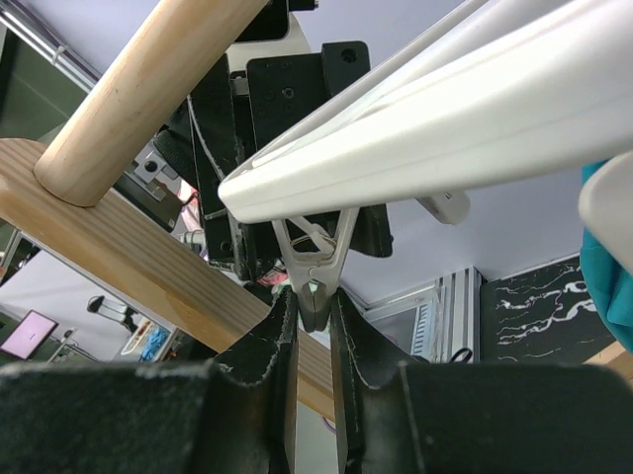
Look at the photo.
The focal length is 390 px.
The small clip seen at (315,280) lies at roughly 5 inches from the camera.
